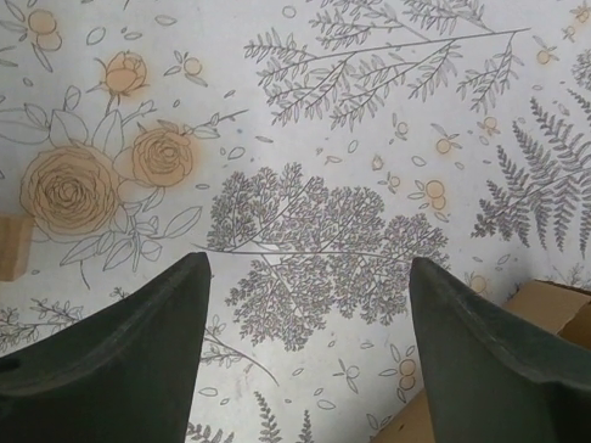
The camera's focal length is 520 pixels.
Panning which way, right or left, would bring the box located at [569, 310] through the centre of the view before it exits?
right
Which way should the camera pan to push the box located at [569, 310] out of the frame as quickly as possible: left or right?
left
